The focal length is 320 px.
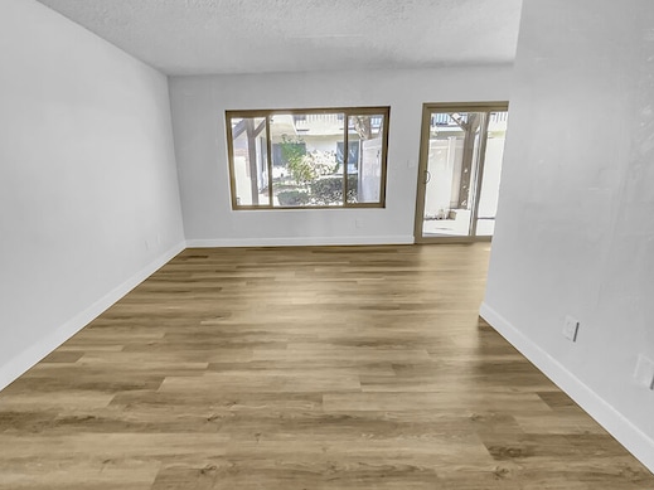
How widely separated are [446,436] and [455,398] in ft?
1.03

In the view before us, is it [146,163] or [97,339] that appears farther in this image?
[146,163]

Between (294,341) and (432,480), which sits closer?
(432,480)

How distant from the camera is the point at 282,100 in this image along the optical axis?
4402 millimetres

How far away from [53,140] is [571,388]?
3754mm

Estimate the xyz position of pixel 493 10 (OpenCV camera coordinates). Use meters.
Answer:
(1.28, -1.85, 2.63)

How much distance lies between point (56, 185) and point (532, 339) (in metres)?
3.54

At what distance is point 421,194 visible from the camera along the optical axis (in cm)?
488

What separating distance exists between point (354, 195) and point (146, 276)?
123 inches

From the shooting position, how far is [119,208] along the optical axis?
3.01 m

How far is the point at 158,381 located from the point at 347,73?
4.25 meters

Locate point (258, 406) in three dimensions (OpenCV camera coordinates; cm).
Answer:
(-39, 90, 177)

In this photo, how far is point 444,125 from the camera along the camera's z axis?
482 cm

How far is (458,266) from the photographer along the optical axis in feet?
13.5

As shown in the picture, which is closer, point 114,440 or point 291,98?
point 114,440

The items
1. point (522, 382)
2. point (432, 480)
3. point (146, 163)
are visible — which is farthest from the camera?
point (146, 163)

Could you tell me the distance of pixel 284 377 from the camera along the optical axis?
6.61 feet

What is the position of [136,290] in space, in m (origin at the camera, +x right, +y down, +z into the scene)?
(-2.06, 0.48, 3.24)

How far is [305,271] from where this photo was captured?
3.86m

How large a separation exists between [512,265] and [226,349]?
216 centimetres

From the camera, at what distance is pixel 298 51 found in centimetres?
337

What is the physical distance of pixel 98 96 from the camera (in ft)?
8.82

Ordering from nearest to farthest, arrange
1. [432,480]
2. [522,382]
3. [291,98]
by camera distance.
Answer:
[432,480]
[522,382]
[291,98]
